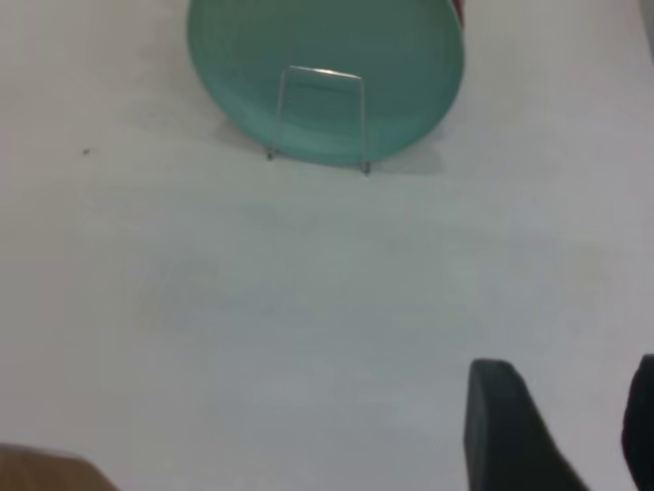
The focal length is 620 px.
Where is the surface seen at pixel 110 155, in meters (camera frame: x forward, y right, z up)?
(0.532, -0.179, 0.081)

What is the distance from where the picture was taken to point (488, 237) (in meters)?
0.511

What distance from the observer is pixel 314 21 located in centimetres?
51.5

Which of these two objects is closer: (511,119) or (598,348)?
(598,348)

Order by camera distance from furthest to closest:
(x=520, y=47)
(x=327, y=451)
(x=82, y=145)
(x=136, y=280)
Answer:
(x=520, y=47), (x=82, y=145), (x=136, y=280), (x=327, y=451)

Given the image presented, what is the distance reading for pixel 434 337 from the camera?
0.463m

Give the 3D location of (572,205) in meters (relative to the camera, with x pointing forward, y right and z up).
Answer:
(0.532, 0.213, 0.039)

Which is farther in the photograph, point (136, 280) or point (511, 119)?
point (511, 119)

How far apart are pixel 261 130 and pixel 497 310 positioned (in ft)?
0.817

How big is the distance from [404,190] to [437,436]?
0.207 metres

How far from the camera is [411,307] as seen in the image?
0.474m

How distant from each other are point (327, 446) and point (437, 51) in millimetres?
317

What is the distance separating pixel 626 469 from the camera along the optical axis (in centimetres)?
42.2

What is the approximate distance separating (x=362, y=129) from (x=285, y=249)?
131 mm

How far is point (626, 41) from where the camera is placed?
2.102 feet

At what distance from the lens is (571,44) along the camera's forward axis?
2.082ft

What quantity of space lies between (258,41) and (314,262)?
0.193 m

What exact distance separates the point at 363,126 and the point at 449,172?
0.085 metres

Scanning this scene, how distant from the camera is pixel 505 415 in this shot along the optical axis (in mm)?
101

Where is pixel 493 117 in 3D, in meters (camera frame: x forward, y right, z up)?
(0.579, 0.159, 0.124)

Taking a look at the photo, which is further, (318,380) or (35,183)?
(35,183)

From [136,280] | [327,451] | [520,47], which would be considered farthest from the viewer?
[520,47]

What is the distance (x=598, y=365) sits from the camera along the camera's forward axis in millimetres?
458
